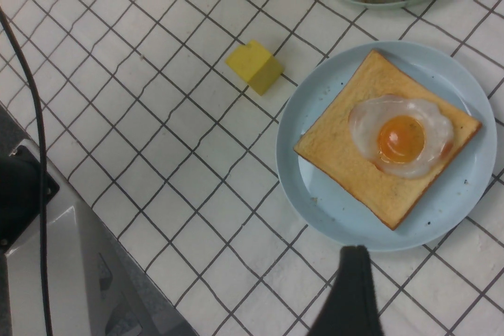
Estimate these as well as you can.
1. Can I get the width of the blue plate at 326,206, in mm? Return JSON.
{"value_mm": 185}
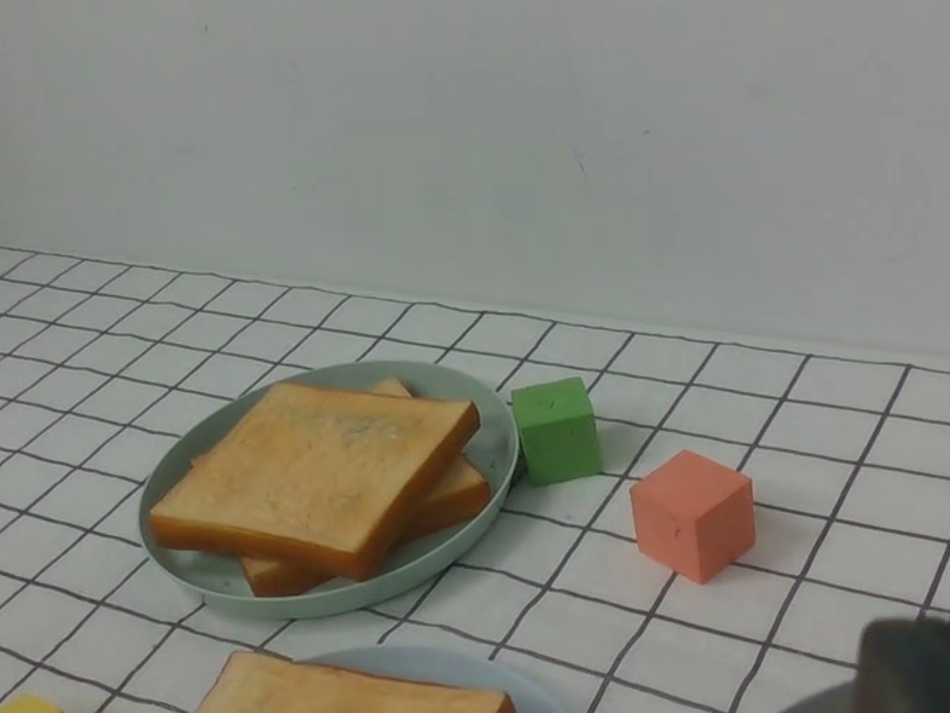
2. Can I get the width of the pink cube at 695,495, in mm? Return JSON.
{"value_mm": 53}
